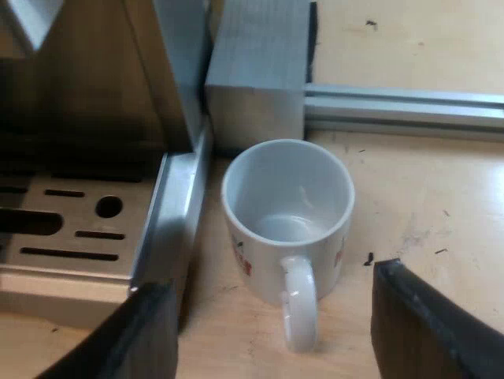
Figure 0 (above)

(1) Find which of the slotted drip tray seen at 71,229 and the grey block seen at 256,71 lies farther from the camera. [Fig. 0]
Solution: grey block
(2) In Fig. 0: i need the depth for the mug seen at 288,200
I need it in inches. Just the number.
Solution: 14.3
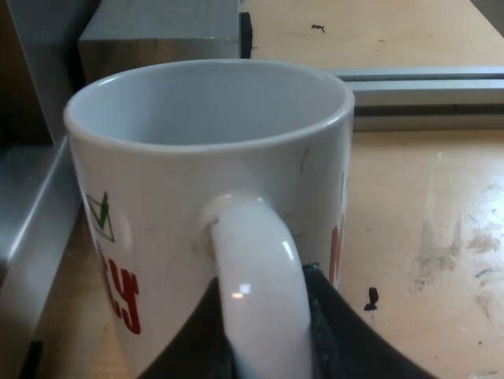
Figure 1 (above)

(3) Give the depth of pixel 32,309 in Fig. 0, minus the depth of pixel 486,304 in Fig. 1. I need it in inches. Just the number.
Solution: 4.5
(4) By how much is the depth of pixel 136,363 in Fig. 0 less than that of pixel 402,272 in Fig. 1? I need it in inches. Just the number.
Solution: 5.2
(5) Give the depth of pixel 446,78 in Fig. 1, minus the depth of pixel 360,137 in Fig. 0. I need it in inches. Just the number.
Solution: -5.3
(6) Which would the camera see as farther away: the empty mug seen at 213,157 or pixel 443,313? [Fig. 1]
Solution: pixel 443,313
